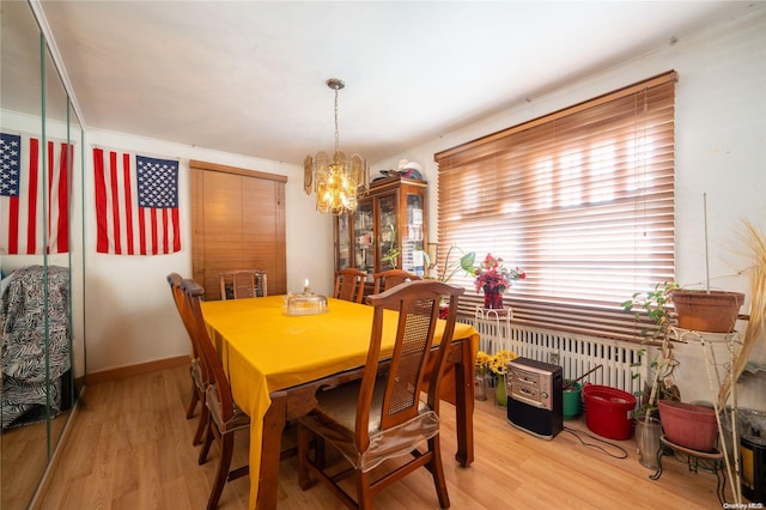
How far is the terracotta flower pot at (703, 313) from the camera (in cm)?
152.5
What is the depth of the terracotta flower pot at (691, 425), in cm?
165.9
